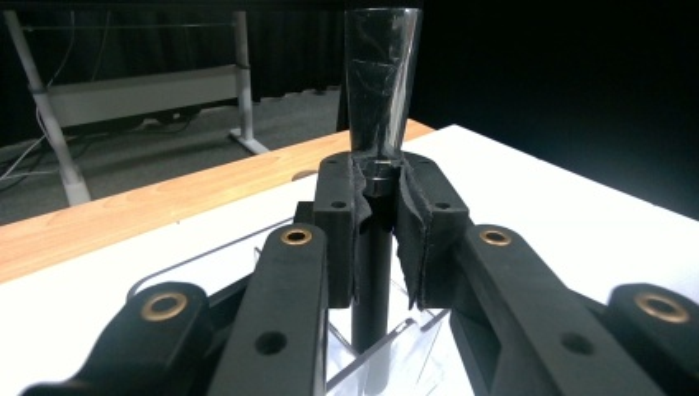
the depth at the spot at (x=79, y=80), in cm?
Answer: Around 151.4 centimeters.
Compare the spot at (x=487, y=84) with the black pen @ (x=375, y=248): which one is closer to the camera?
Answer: The black pen @ (x=375, y=248) sits closer.
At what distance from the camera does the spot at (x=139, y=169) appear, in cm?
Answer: About 152.8 centimeters from the camera.
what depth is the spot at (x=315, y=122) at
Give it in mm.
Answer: About 2148 millimeters from the camera.
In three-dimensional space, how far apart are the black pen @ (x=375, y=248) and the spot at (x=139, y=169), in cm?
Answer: Straight line: 170.2 centimeters.
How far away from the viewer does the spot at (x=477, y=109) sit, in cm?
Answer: Somewhere near 93.7 centimeters.
